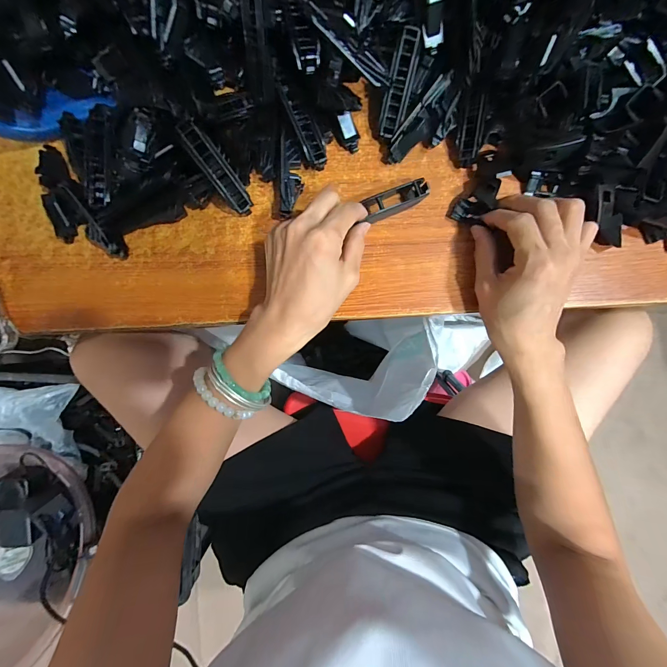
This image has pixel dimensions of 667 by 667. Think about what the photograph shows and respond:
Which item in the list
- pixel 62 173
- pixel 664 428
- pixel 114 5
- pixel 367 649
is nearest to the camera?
pixel 367 649

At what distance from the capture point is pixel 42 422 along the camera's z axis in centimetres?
57.2

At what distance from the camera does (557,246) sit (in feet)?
0.701

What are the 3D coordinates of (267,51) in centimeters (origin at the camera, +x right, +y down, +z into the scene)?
(-4.9, -20.9, 22.8)

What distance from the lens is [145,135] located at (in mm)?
246

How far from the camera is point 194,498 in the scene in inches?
9.95

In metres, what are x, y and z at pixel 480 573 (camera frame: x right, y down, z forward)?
(0.138, 0.226, 0.290)

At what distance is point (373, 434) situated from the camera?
0.467m

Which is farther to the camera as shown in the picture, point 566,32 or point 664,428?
point 664,428

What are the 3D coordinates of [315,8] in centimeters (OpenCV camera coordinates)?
(-1.2, -22.0, 20.8)

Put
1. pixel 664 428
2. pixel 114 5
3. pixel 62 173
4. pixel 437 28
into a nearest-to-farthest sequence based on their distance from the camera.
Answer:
pixel 114 5
pixel 437 28
pixel 62 173
pixel 664 428

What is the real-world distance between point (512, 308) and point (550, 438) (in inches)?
4.60

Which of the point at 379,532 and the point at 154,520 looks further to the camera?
the point at 379,532

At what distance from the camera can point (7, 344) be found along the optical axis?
10.64 inches

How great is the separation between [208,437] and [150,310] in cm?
12.4

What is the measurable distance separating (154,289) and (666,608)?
154.7cm

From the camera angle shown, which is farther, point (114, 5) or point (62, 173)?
point (62, 173)

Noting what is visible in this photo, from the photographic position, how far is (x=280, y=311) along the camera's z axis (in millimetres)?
229

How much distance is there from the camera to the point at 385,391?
0.433 m

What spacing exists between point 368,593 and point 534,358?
204 millimetres

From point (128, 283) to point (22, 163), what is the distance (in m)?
0.146

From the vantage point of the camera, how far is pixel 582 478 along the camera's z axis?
0.844ft

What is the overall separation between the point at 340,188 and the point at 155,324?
0.204 metres
